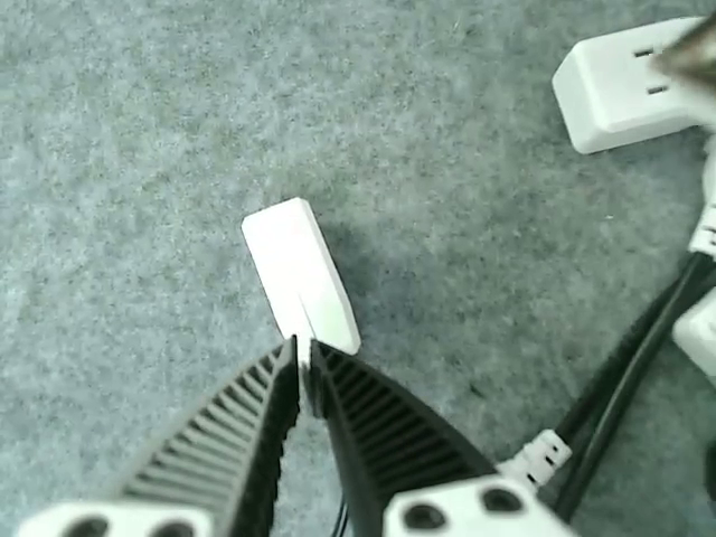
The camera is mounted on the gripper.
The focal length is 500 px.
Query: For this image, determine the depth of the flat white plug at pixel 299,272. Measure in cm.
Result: About 15.0 cm
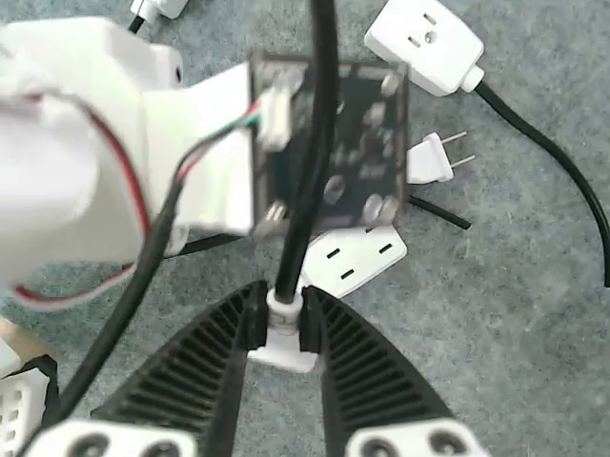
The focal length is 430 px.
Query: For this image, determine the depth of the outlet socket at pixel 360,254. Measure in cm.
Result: About 20.3 cm
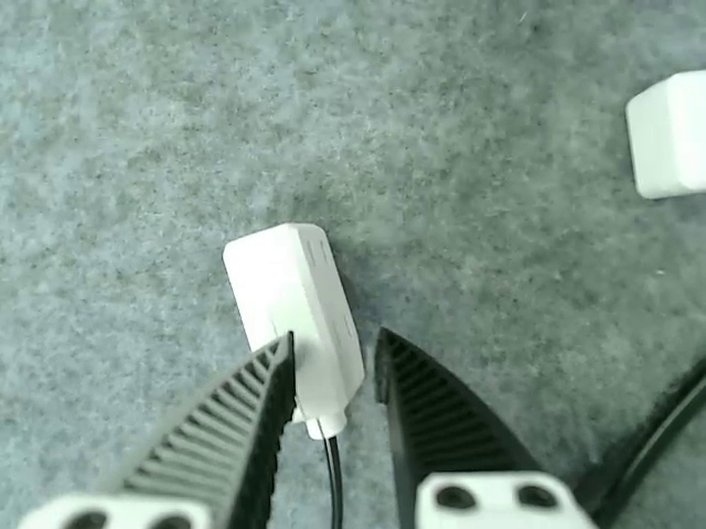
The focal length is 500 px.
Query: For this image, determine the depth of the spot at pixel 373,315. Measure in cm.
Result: About 14.9 cm
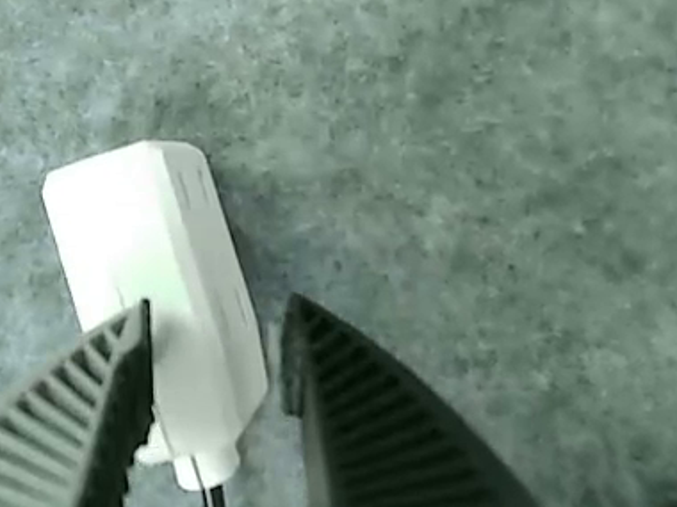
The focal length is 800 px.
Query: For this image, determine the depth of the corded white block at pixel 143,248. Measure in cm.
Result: About 12.9 cm
